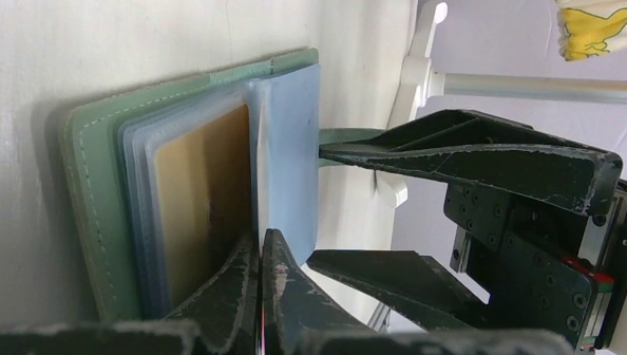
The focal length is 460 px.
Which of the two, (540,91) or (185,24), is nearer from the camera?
(185,24)

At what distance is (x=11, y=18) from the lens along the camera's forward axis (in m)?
0.07

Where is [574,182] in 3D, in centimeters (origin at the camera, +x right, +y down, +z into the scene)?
(9.0, 0.2, 16.8)

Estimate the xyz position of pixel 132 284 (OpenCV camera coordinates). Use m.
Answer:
(-0.040, 0.023, 0.096)

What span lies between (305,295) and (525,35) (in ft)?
2.08

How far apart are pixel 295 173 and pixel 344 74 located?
12.2 centimetres

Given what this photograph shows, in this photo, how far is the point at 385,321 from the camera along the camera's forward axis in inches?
24.62

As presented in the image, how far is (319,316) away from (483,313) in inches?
6.30

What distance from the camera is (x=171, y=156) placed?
97 mm

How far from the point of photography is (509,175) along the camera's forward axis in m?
0.19

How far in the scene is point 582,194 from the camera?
167 mm

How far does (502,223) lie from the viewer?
0.22 metres

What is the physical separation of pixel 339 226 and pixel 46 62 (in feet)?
0.85

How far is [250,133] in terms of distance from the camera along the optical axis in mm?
141

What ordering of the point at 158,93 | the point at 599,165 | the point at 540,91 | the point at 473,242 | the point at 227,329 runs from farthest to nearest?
the point at 540,91
the point at 473,242
the point at 599,165
the point at 158,93
the point at 227,329

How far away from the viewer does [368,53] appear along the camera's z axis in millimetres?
347

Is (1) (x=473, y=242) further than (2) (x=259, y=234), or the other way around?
(1) (x=473, y=242)

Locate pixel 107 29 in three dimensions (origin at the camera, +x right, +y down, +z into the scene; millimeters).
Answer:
(-44, -31, 93)

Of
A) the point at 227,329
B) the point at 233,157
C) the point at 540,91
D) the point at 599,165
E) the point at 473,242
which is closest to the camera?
the point at 227,329

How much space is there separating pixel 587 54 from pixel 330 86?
12.0 centimetres

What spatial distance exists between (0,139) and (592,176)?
0.566 ft

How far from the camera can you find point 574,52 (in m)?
0.21

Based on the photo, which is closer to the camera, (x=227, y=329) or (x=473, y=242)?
(x=227, y=329)
